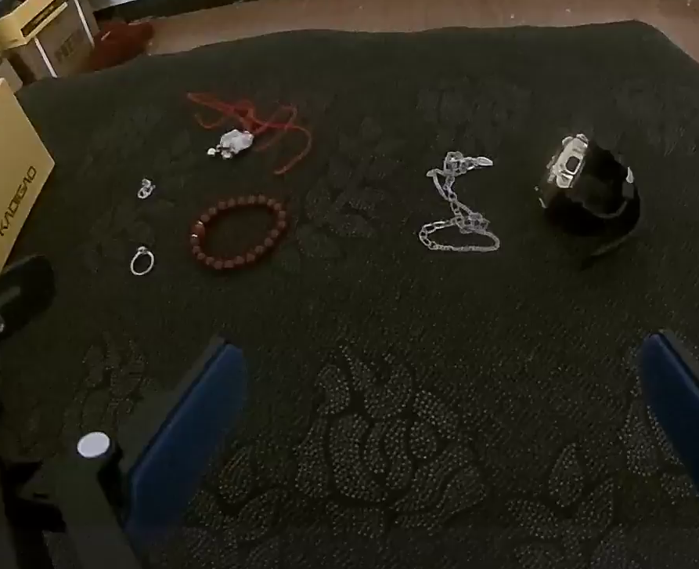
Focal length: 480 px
The point at x=553, y=56 lies at roughly 378 mm from the camera.
Taking the point at x=419, y=548 as the reference, the point at x=358, y=198 is farther away by 118 mm.
Depth comparison of the point at x=535, y=130 and the point at x=167, y=87: the farther is the point at x=167, y=87.
The depth of the point at x=225, y=284 exceeds that of the point at x=213, y=562 by 89 mm.
